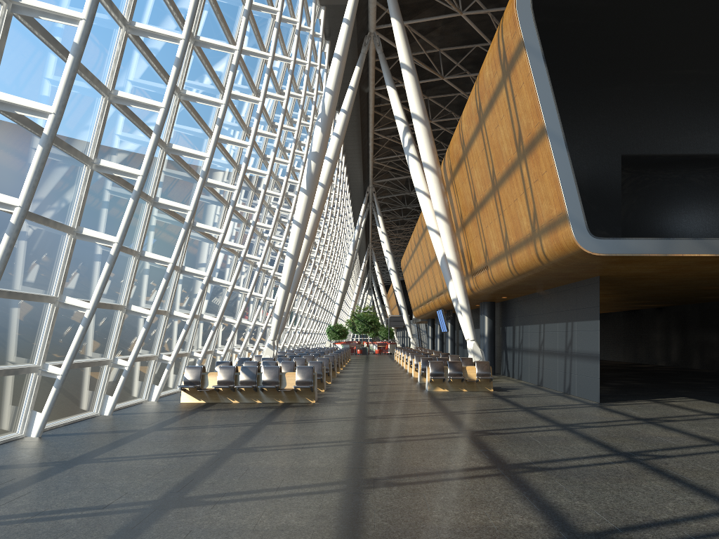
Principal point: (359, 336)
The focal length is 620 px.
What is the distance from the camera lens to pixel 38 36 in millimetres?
7784

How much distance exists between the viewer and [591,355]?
50.0ft

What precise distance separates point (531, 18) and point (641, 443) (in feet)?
25.1

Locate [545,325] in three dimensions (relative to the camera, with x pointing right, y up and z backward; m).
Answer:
(5.78, 0.33, -19.19)

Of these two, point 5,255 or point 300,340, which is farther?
point 300,340

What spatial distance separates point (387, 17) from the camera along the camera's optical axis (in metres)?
29.6

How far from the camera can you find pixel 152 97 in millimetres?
11402

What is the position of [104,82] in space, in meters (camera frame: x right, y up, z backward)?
(-3.96, 3.96, -9.64)

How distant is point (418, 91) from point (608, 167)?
23.2ft

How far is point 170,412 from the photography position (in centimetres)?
1297

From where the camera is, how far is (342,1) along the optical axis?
23037 mm

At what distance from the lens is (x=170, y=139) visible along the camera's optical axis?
12.8 metres

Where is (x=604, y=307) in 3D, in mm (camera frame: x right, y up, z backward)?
(11958, 1449, -30252)

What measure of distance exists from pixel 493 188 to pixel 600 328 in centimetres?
3051

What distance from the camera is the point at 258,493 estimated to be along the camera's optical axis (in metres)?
6.28

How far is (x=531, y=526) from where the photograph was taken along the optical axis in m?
5.17

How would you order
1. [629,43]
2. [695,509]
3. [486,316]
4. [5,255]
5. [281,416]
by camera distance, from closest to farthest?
[695,509], [5,255], [281,416], [629,43], [486,316]

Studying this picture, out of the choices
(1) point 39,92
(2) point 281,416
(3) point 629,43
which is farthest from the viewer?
(3) point 629,43

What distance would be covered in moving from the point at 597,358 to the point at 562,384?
9.29ft

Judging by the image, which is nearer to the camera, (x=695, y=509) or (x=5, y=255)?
(x=695, y=509)

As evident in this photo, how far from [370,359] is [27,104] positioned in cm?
3616

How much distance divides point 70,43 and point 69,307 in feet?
12.6

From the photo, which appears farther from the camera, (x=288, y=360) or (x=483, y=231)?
(x=288, y=360)
